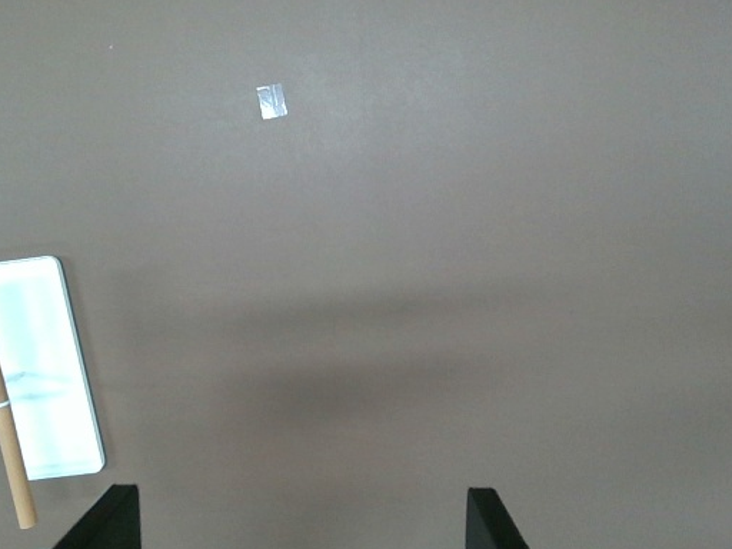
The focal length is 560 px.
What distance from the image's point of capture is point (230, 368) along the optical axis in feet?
1.905

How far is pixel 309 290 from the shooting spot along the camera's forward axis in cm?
57.1

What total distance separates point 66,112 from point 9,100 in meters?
0.057

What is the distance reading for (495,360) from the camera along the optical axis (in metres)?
0.591

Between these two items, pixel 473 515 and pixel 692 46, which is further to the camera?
pixel 692 46

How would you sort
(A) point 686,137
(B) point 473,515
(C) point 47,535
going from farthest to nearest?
(C) point 47,535, (A) point 686,137, (B) point 473,515

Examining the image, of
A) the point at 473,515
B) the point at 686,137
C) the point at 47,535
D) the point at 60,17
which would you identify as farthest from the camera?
the point at 47,535

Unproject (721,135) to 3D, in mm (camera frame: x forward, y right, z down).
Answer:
(562, 349, -137)

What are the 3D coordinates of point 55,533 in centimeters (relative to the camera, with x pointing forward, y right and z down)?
(60.4, -35.5, 29.7)

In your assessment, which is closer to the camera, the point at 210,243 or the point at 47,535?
the point at 210,243

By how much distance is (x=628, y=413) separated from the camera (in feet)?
1.987

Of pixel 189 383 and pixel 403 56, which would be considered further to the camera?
pixel 189 383

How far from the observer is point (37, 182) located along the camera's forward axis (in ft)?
1.779

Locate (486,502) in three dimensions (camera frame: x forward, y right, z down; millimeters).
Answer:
(137, 30, 57)

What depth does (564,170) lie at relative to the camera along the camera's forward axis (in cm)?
56.2

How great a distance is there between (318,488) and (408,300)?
0.233 meters

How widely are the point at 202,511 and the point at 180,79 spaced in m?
0.462

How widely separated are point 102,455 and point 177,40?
44.0cm

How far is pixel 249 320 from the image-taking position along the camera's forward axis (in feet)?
1.882

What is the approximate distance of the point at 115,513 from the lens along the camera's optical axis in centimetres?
12.9

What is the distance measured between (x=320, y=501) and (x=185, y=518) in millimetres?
155

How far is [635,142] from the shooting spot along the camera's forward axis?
0.560m

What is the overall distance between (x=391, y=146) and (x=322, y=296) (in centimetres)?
16.6
